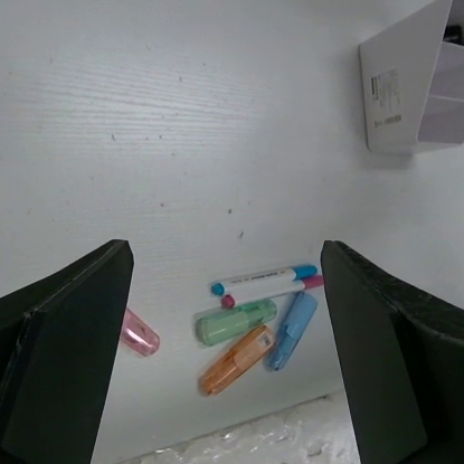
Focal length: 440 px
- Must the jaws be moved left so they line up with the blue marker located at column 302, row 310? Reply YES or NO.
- NO
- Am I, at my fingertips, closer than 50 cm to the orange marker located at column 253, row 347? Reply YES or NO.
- YES
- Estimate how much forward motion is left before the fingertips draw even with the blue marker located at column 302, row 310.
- 12 cm
